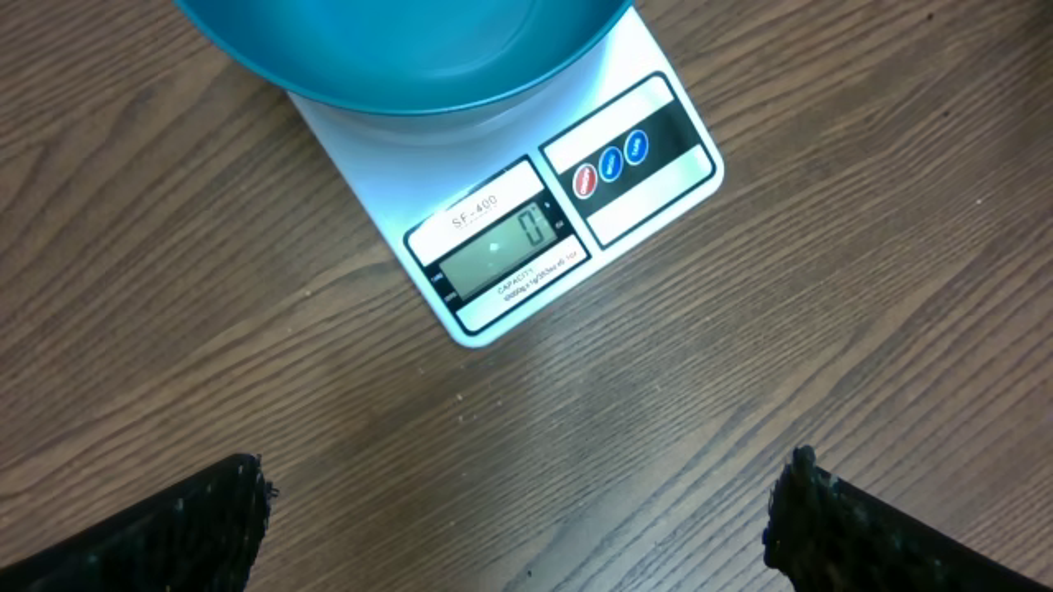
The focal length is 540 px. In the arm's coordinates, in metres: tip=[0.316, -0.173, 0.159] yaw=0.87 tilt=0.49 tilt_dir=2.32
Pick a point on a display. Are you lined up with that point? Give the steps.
Display: at (520, 235)
Where the gripper would land: (504, 376)
Error right in the picture ≈ 0.007 m
Error up in the picture ≈ 0.066 m
Picture right, in the arm's axes = (cos(yaw), sin(yaw)) = (cos(0.87), sin(0.87)) = (0.645, 0.764)
Picture up, in the arm's axes = (-sin(yaw), cos(yaw)) = (-0.764, 0.645)
Move = error right · picture right + error up · picture up = 0.007 · (0.645, 0.764) + 0.066 · (-0.764, 0.645) = (-0.046, 0.048) m
New position = tip + move = (0.316, -0.173) + (-0.046, 0.048) = (0.270, -0.125) m
Length of the move = √((-0.046)² + 0.048²) = 0.066 m
Lined up (within 0.02 m)? 0.066 ≥ 0.02, so no
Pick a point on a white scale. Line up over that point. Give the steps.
White scale: at (514, 189)
Where the gripper would land: (504, 376)
Error right in the picture ≈ 0.003 m
Error up in the picture ≈ 0.086 m
Picture right, in the arm's axes = (cos(yaw), sin(yaw)) = (cos(0.87), sin(0.87)) = (0.645, 0.764)
Picture up, in the arm's axes = (-sin(yaw), cos(yaw)) = (-0.764, 0.645)
Move = error right · picture right + error up · picture up = 0.003 · (0.645, 0.764) + 0.086 · (-0.764, 0.645) = (-0.064, 0.058) m
New position = tip + move = (0.316, -0.173) + (-0.064, 0.058) = (0.252, -0.115) m
Length of the move = √((-0.064)² + 0.058²) = 0.086 m
Lined up already (within 0.02 m)? 0.086 ≥ 0.02, so no
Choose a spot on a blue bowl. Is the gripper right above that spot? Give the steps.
Blue bowl: at (374, 56)
Where the gripper would land: (504, 376)
Error right in the picture ≈ -0.058 m
Error up in the picture ≈ 0.140 m
Picture right, in the arm's axes = (cos(yaw), sin(yaw)) = (cos(0.87), sin(0.87)) = (0.645, 0.764)
Picture up, in the arm's axes = (-sin(yaw), cos(yaw)) = (-0.764, 0.645)
Move = error right · picture right + error up · picture up = -0.058 · (0.645, 0.764) + 0.140 · (-0.764, 0.645) = (-0.144, 0.046) m
New position = tip + move = (0.316, -0.173) + (-0.144, 0.046) = (0.172, -0.127) m
Length of the move = √((-0.144)² + 0.046²) = 0.151 m
Lined up (within 0.02 m)? 0.151 ≥ 0.02, so no
